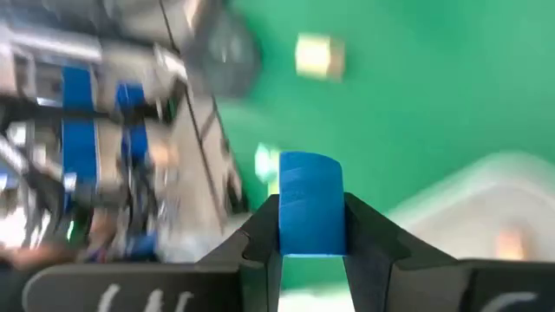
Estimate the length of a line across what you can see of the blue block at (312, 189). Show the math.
True span ≈ 3.1 cm
Edge pixels: (312, 152), (312, 256)
Span in pixels = 256 − 152 = 104 px
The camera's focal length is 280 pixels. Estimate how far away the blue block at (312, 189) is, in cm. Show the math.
Distance = focal length × true span ÷ span in pixels = 280 × 3.1 ÷ 104 = 8.3 cm
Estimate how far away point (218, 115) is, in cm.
63.0
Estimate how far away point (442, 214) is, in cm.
26.2
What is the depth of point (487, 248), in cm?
23.4
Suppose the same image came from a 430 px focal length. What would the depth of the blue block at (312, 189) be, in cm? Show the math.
Distance = focal length × true span ÷ span in pixels = 430 × 3.1 ÷ 104 = 12.8 cm
